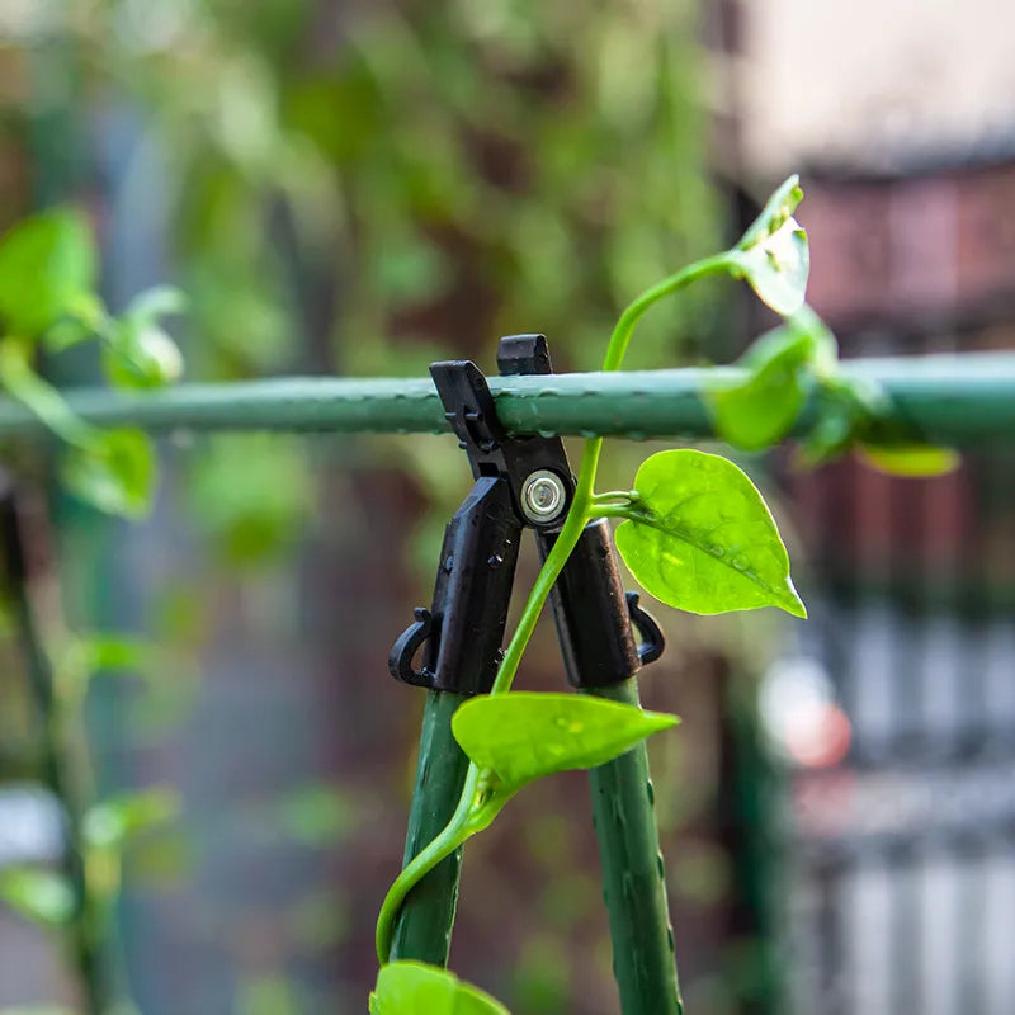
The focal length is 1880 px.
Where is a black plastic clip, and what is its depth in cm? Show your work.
Location: (495, 551)
Edges: (500, 343), (571, 683)
Apparent span = √((571 − 500)² + (683 − 343)²) = 347 px
Real span ≈ 7.4 cm
Depth = focal length × real span / apparent span = 1880 × 7.4 / 347 = 40.1 cm
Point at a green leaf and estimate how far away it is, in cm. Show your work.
Location: (548, 732)
Edges: (454, 737), (675, 725)
Apparent span = √((675 − 454)² + (737 − 725)²) = 221 px
Real span ≈ 4.3 cm
Depth = focal length × real span / apparent span = 1880 × 4.3 / 221 = 36.6 cm
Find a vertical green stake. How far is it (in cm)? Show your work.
Location: (424, 827)
Edges: (424, 959), (444, 693)
Apparent span = √((444 − 424)² + (959 − 693)²) = 267 px
Real span ≈ 5.7 cm
Depth = focal length × real span / apparent span = 1880 × 5.7 / 267 = 40.1 cm
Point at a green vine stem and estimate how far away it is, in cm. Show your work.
Location: (533, 602)
Edges: (386, 962), (695, 261)
Apparent span = √((695 − 386)² + (962 − 261)²) = 766 px
Real span ≈ 15.8 cm
Depth = focal length × real span / apparent span = 1880 × 15.8 / 766 = 38.8 cm
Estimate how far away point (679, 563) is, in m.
0.393
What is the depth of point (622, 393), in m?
0.369
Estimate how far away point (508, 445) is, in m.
0.397
